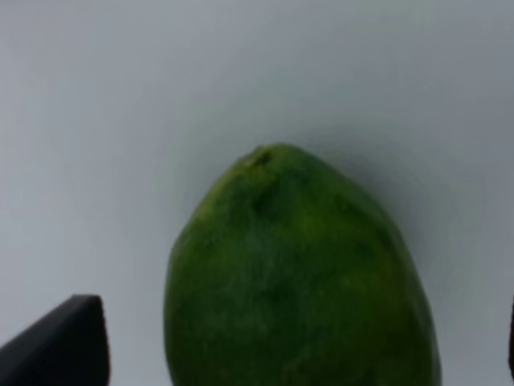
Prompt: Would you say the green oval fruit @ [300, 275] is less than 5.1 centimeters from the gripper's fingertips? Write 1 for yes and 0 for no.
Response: 1

